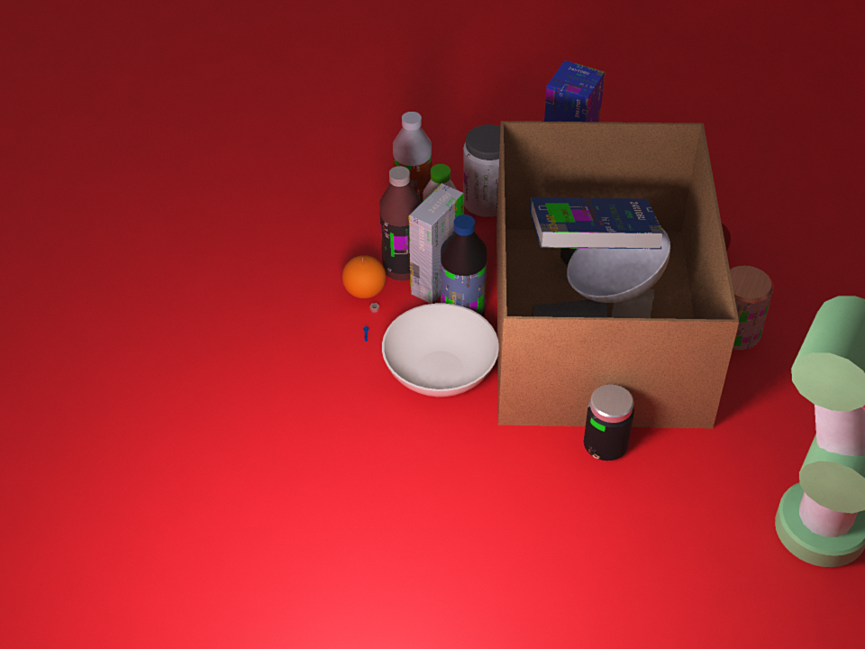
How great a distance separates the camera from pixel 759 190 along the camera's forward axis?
2167 millimetres

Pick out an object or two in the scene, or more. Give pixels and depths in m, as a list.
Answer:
- book (596, 223): 1.848 m
- bowl (616, 271): 1.935 m

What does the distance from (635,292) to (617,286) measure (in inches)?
3.07

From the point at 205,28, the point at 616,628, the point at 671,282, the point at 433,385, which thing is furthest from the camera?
the point at 205,28

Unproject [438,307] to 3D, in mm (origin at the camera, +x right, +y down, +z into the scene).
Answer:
(9, -25, 1925)

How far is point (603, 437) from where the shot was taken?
175.4 cm

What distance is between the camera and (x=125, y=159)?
2231 millimetres

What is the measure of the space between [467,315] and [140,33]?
982 mm

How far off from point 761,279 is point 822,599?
469mm

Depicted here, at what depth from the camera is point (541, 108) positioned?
2.317m

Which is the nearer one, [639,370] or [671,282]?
[639,370]

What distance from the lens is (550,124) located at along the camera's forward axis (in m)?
1.945

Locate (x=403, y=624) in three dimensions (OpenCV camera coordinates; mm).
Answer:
(-36, 373, 1629)

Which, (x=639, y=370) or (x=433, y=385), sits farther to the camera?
(x=433, y=385)

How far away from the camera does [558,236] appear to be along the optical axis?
1823mm

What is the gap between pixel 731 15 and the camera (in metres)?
2.505

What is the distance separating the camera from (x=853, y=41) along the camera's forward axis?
8.029ft

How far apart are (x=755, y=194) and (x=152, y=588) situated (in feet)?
3.796
